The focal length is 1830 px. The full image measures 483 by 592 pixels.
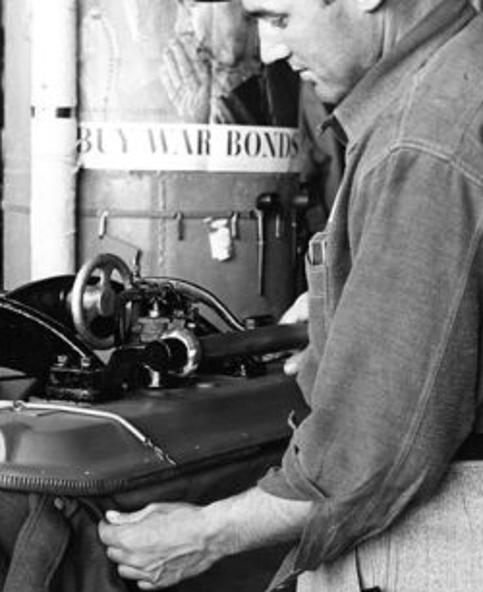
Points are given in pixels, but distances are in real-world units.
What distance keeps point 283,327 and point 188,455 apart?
1.65 feet

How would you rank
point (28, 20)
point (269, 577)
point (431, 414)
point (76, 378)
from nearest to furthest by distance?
point (431, 414) < point (76, 378) < point (269, 577) < point (28, 20)

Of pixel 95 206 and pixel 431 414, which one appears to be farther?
pixel 95 206

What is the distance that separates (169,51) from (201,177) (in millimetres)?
259

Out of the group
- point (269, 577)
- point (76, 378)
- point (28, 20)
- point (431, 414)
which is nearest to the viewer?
point (431, 414)

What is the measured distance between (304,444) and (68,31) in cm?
185

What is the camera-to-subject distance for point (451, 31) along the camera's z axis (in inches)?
80.0

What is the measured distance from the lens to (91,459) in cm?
222

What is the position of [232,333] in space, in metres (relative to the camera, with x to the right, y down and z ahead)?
(-0.01, 0.06, 2.71)

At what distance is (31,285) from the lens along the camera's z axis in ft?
8.47

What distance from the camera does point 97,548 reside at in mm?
2166

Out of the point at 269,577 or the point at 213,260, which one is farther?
the point at 213,260

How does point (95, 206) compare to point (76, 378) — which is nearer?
point (76, 378)

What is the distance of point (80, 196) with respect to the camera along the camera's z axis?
372 centimetres

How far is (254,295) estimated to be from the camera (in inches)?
152

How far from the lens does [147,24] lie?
363 centimetres

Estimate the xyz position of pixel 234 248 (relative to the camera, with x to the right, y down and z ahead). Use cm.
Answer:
(-1, -10, 378)

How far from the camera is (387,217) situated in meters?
1.90

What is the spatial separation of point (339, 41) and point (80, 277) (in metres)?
0.63

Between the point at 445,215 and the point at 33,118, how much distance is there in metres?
1.92

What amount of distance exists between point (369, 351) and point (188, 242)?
185cm

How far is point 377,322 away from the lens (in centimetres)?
189

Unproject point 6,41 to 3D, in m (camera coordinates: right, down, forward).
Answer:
(-0.48, -0.52, 3.77)
